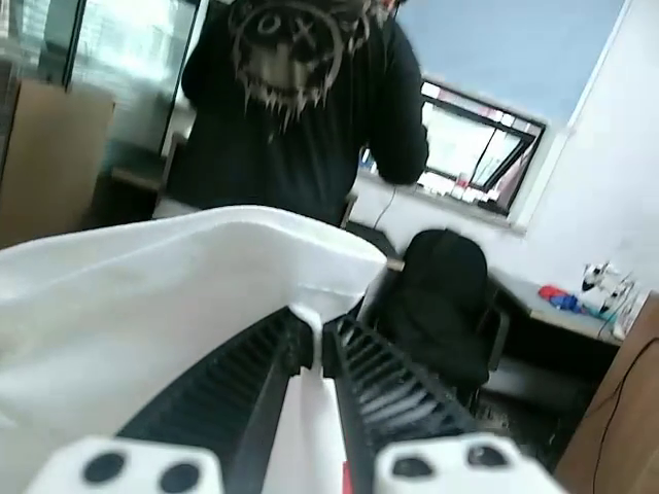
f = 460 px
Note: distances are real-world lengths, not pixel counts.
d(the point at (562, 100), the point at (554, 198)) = 425 mm
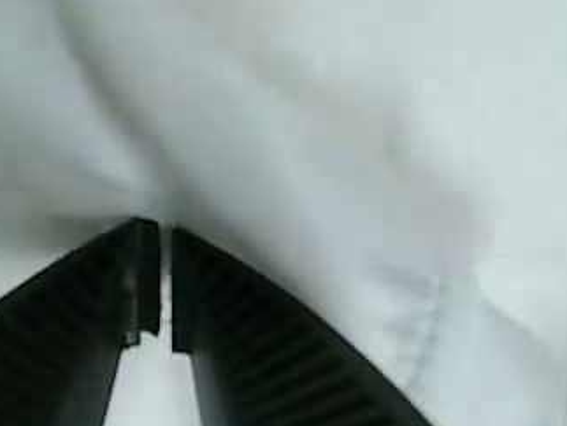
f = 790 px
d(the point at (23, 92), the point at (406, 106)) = 58 mm
